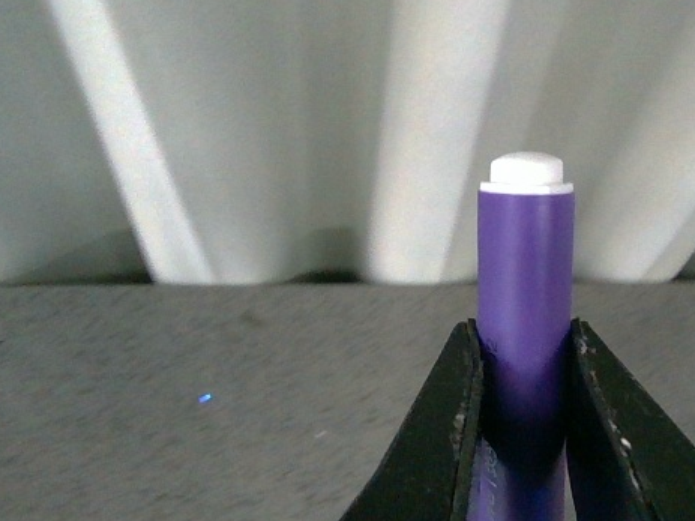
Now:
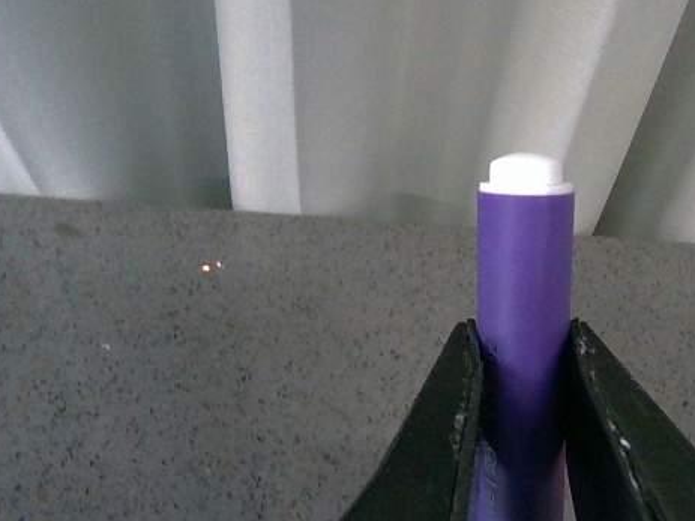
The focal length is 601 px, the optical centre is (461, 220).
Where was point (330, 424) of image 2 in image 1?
hidden
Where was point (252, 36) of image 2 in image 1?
[427, 170]
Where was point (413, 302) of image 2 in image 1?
hidden
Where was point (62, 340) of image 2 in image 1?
[286, 432]
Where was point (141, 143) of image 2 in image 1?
[299, 232]
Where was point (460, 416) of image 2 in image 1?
on the gripper
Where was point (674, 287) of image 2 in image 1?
out of view
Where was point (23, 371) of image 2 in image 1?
[268, 465]
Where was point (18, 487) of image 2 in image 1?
out of view
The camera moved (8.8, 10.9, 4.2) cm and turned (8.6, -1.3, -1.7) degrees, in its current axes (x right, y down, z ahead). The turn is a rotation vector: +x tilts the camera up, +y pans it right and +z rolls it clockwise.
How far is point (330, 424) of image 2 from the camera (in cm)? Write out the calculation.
Same point in image 1: hidden, so can't triangulate
Depth by eye ≈ 26.3 cm
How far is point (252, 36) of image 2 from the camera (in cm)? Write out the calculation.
Same point in image 1: (427, 170)
Lens distortion: small
Corrected for the turn = (427, 170) rotated by (-8.6, 1.3, 1.7) degrees = (441, 260)
Disparity in y = 260 − 36 = 224 px
Pixels from centre = 260 − 220 = 40 px
Depth = (focal length × move down − pixels from centre × move ahead) ÷ disparity = (601 × 10.9 − 40 × 4.2) ÷ 224 = (6550.9 − 168) ÷ 224 = 6382.9 ÷ 224 = 28.5 cm
